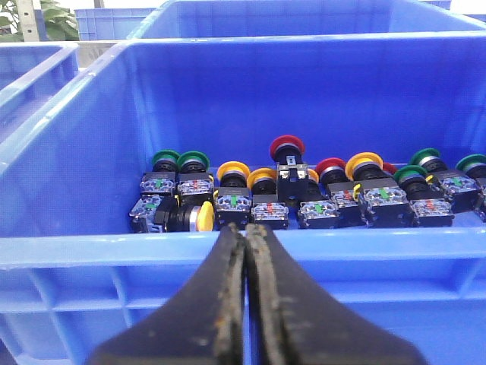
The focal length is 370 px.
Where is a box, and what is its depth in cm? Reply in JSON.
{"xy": [179, 18], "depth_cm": 66.2}
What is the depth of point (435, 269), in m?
0.145
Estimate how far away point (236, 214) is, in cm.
35.6
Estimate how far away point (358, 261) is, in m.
0.140
